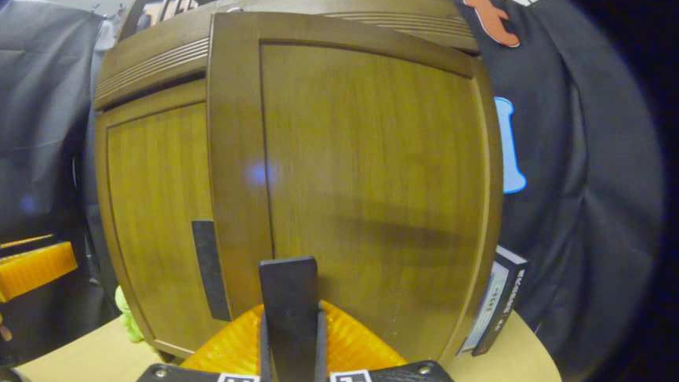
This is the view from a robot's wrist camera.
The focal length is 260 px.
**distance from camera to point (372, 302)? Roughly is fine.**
18 centimeters

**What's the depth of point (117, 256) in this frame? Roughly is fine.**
26 centimeters

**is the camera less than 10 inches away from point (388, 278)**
Yes

